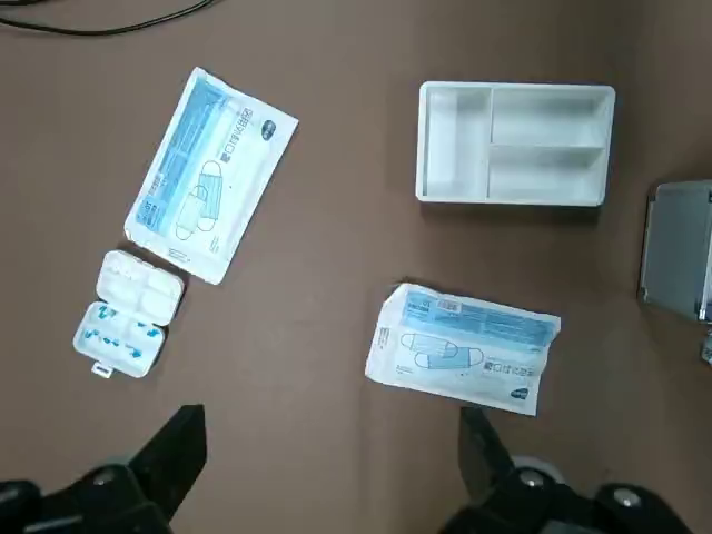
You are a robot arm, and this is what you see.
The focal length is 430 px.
Assuming the axes x forward, y left, z up, what is the location of the blue-white printed pack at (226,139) in mm relative to the camera? (556, 170, 173)
Assuming the axes x forward, y left, z up, what is the location of the lid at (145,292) in mm relative to the camera? (585, 290, -26)
